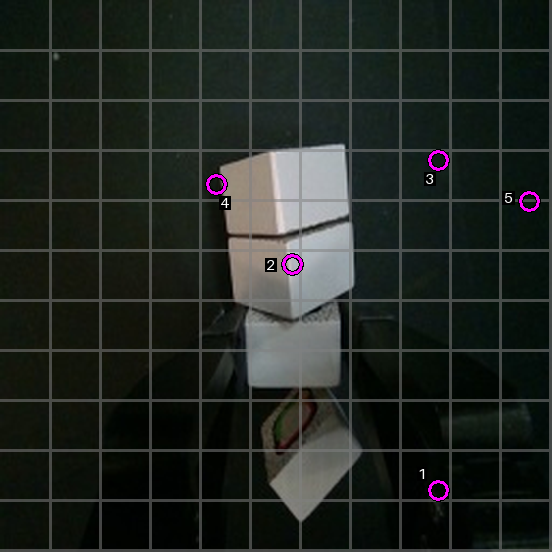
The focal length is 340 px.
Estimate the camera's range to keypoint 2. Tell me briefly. 115 mm or so.
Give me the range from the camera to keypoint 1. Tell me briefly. Approximately 73 mm.
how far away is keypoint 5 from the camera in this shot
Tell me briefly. 172 mm.
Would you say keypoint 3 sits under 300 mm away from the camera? Yes
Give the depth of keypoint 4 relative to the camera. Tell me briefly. Depth: 153 mm.
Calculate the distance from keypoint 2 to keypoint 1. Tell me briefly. Roughly 64 mm in a straight line.
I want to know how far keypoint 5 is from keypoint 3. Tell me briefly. Looks like 53 mm.
